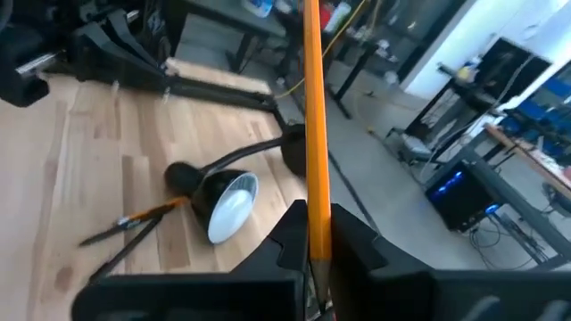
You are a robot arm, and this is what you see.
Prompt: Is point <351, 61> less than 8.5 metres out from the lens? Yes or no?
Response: Yes.

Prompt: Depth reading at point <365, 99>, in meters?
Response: 4.2

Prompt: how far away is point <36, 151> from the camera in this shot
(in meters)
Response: 0.4

